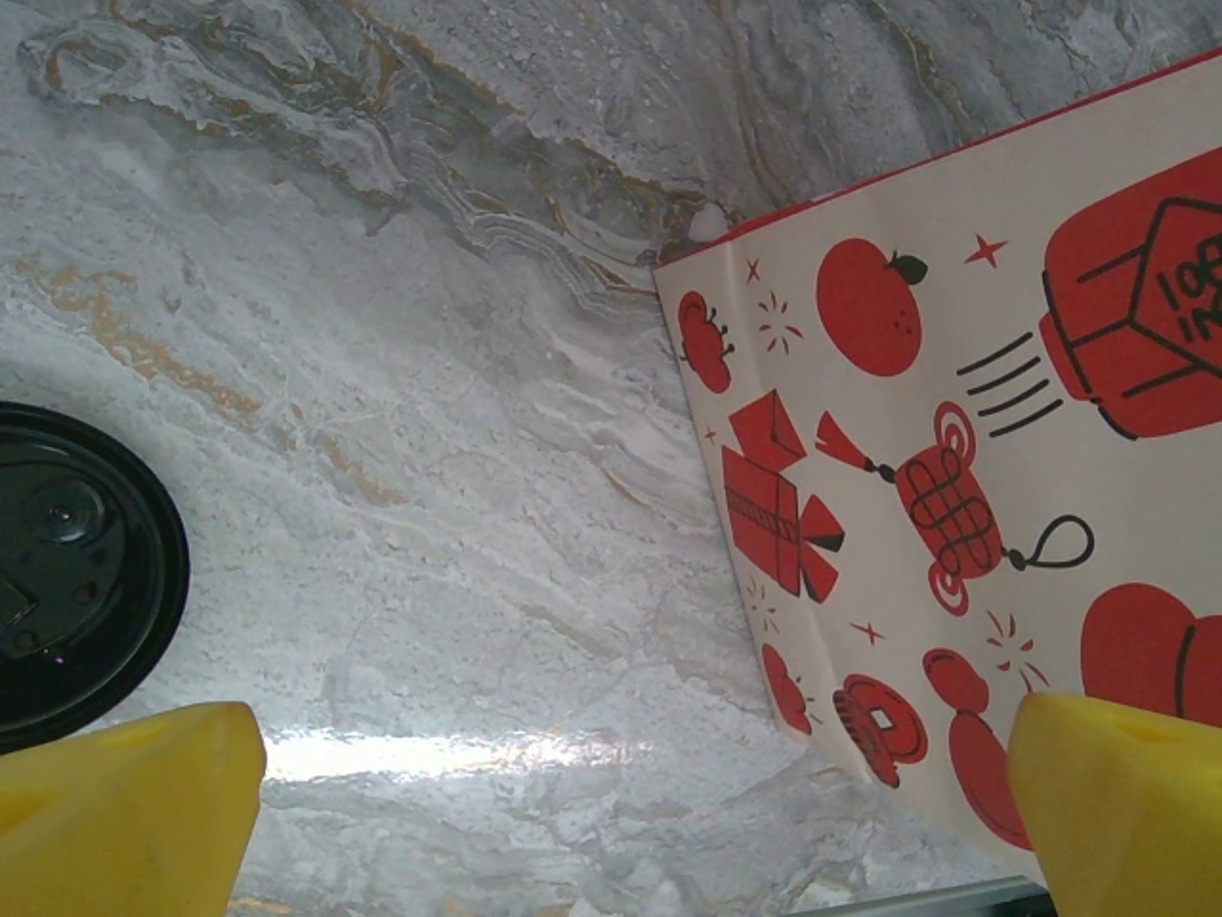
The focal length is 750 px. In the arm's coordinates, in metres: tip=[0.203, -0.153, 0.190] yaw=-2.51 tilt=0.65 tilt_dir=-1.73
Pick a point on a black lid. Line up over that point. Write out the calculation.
Black lid: at (96, 572)
Going straight down, the gripper lands at: (378, 561)
Offset right in the image ≈ -0.079 m
Offset up in the image ≈ 0.002 m
Image right, in the arm's axes = (cos(yaw), sin(yaw)) = (cos(-2.51), sin(-2.51)) = (-0.807, -0.590)
Image up, in the arm's axes = (-sin(yaw), cos(yaw)) = (0.590, -0.807)
Move = offset right × image right + offset up × image up = -0.079 × (-0.807, -0.590) + 0.002 × (0.590, -0.807) = (0.065, 0.045) m
Goal = tip + move = (0.203, -0.153) + (0.065, 0.045) = (0.268, -0.108) m
Length of the move = √(0.065² + 0.045²) = 0.079 m
Lined up already (within 0.02 m)? 0.079 ≥ 0.02, so no
